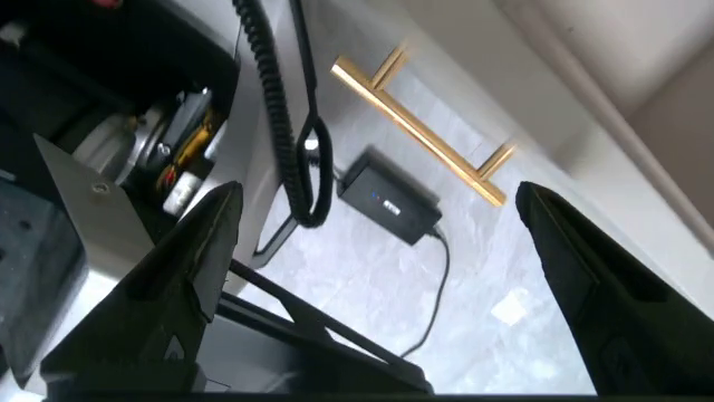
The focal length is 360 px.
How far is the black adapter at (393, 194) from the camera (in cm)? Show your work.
Real size: about 12.4 cm
Edge pixels: (374, 221), (407, 176)
Size in the image = sqrt((407 - 374)^2 + (221 - 176)^2) = 56 px
Distance = focal length * real size / size in the image = 360 * 12.4 / 56 = 79.7 cm
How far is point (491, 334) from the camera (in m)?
1.076
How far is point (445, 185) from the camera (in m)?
0.780
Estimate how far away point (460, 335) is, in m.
1.073
